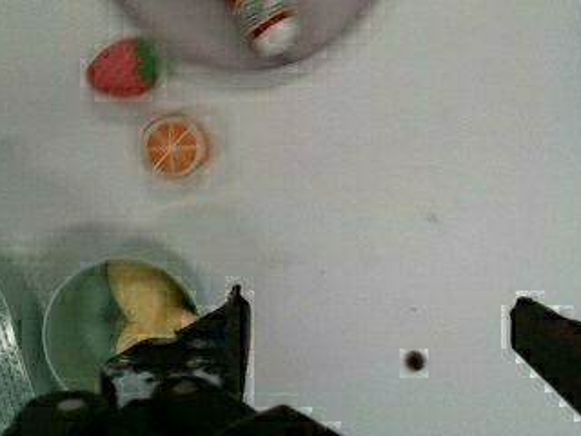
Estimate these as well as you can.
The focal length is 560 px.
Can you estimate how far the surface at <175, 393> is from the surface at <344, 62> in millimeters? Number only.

423

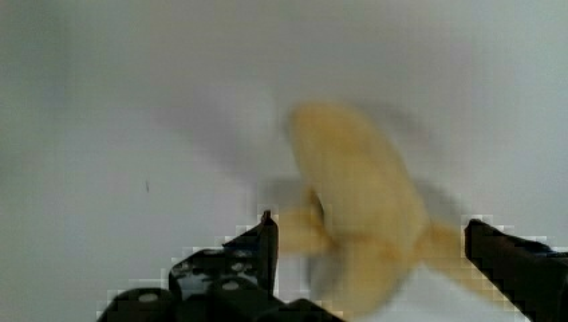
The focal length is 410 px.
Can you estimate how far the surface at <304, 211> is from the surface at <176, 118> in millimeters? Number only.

75

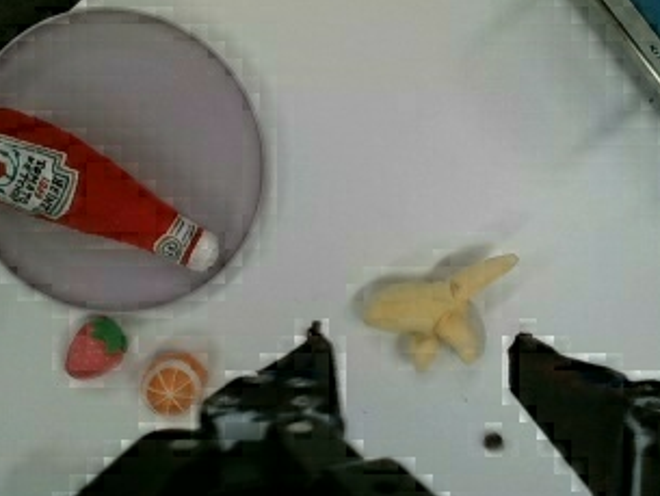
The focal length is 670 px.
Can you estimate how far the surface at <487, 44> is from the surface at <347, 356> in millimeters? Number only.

297

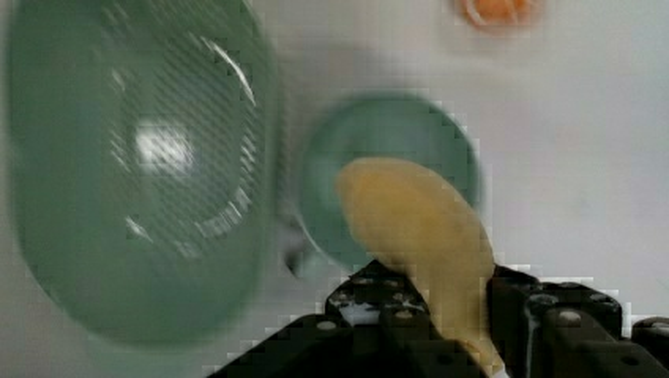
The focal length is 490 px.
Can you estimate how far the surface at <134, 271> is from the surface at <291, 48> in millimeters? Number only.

204

